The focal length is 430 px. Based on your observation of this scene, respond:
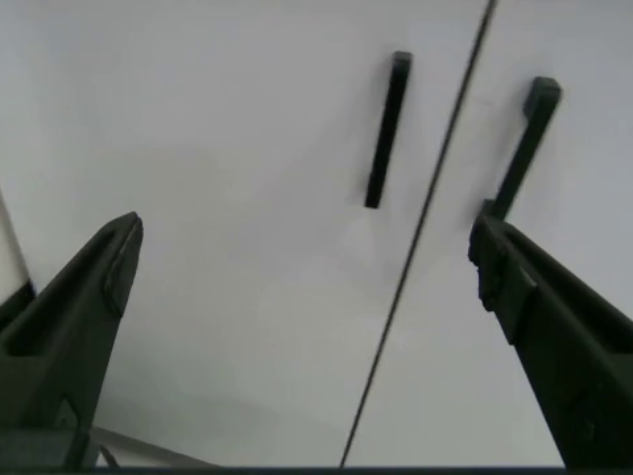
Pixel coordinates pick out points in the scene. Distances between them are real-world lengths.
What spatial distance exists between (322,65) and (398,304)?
19.9cm

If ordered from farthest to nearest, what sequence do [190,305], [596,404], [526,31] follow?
[190,305] > [526,31] > [596,404]

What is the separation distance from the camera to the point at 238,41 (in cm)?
29.5

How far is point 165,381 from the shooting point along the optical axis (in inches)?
19.87

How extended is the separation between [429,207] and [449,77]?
90 millimetres

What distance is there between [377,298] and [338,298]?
0.111 feet

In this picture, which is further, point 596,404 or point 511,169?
point 511,169

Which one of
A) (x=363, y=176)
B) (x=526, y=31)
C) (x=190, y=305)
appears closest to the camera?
(x=526, y=31)

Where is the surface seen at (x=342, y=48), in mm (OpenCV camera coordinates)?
(16, -121, 280)

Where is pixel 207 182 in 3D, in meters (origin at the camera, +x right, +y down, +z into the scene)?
(-0.091, -0.045, 0.355)

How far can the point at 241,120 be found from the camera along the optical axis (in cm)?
32.1

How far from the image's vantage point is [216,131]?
33.0 cm

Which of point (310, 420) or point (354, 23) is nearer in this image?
point (354, 23)

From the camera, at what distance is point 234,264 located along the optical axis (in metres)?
0.39

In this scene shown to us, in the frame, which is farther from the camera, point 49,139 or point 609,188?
point 49,139

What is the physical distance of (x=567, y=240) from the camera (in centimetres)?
31.1

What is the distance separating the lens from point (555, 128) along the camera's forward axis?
0.904ft

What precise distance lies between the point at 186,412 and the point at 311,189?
357mm

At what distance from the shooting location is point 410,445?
45.9 cm

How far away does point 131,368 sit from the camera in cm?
51.2

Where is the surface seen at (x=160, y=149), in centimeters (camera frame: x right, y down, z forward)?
(-13.0, -7.3, 35.0)

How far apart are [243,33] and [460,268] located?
0.761 feet

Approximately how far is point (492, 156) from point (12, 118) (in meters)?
0.39
